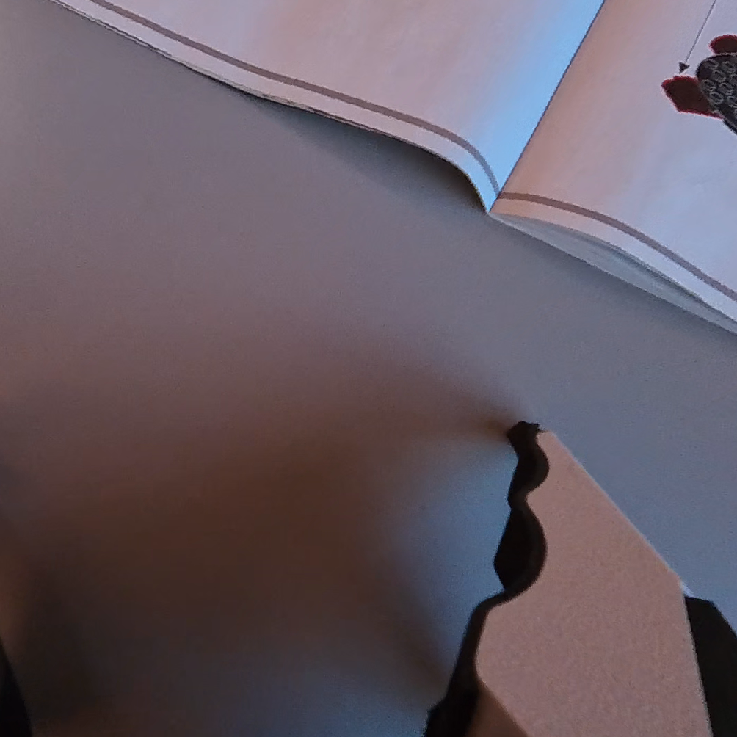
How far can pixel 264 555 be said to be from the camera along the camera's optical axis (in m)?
0.132

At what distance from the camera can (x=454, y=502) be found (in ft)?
0.482

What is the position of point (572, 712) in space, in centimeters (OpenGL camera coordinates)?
(2.2, -3.9, -6.8)

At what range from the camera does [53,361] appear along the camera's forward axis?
13.8cm

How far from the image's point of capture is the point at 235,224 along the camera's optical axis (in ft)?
0.536

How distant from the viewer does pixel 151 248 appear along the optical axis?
0.156 m

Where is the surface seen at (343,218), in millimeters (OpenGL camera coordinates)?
(-9, 39, -171)

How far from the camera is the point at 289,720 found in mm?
120

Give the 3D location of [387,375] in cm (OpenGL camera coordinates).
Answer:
(0.3, -0.3, -15.6)

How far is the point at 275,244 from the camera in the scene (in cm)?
16.4

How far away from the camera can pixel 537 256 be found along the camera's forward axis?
17.8cm

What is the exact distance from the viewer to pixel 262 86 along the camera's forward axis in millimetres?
178
